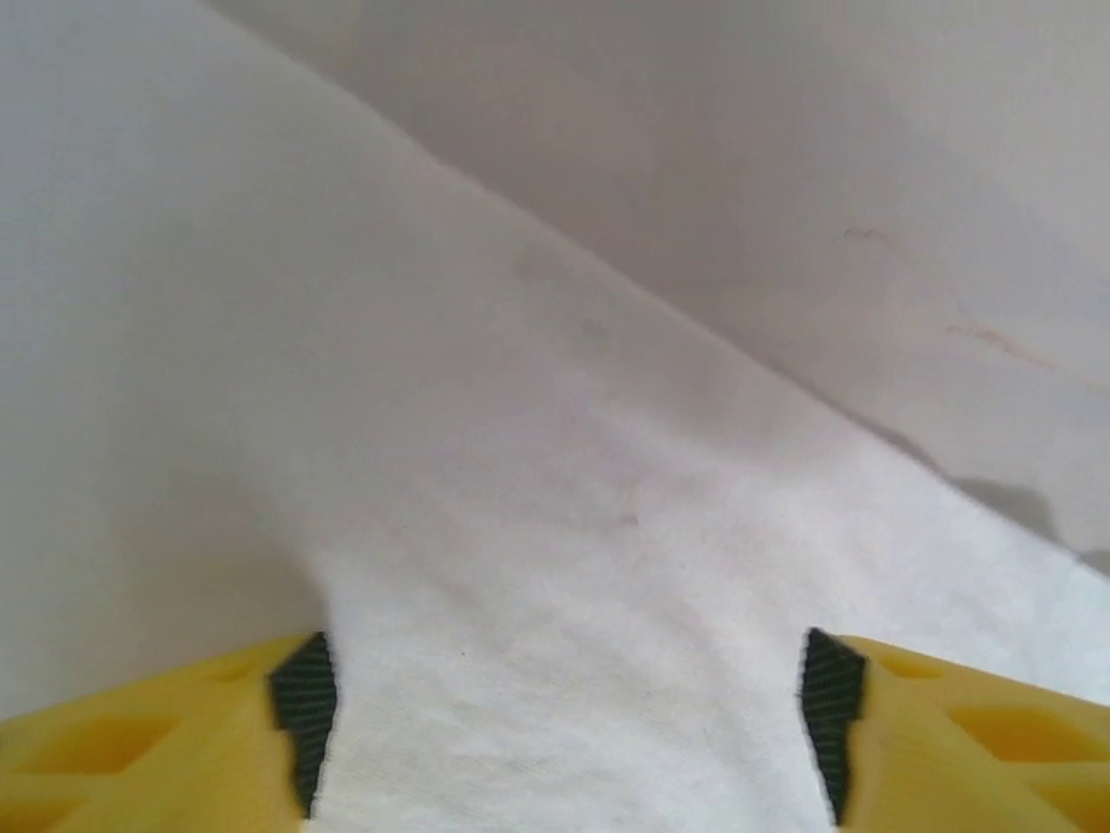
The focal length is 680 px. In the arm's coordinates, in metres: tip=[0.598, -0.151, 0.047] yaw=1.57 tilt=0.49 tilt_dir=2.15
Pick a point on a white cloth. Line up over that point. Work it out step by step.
White cloth: pixel (573, 528)
Going straight down, the gripper lands at: (521, 615)
Error right in the picture ≈ 0.009 m
Error up in the picture ≈ 0.014 m
Picture right, in the arm's axes = (cos(yaw), sin(yaw)) = (cos(1.57), sin(1.57)) = (0.001, 1.000)
Picture up, in the arm's axes = (-sin(yaw), cos(yaw)) = (-1.000, 0.001)
Move = error right × picture right + error up × picture up = 0.009 × (0.001, 1.000) + 0.014 × (-1.000, 0.001) = (-0.014, 0.009) m
New position = tip + move = (0.598, -0.151) + (-0.014, 0.009) = (0.584, -0.142) m
Length of the move = √((-0.014)² + 0.009²) = 0.017 m
Lined up before moving (within 0.02 m)? 0.017 < 0.02, so yes
